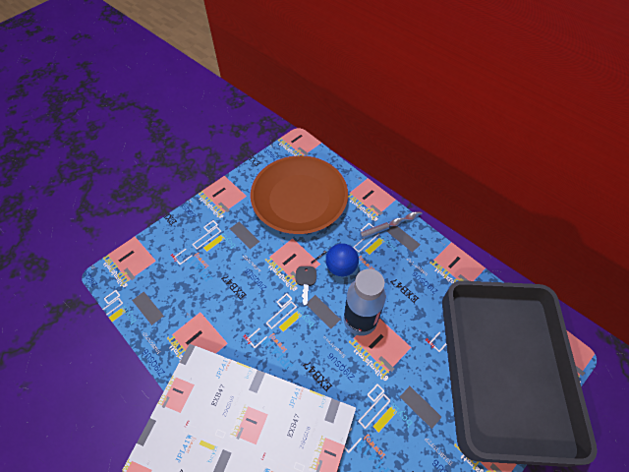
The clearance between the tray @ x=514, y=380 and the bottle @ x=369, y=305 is 82 mm.
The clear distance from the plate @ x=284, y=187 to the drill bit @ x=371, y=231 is 36 mm.
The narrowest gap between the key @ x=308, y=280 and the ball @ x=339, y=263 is 17 mm.
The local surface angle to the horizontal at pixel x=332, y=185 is 29°.
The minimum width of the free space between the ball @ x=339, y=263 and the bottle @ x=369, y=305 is 32 mm.
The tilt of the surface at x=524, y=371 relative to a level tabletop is 0°.
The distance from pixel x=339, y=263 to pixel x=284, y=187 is 166 mm.
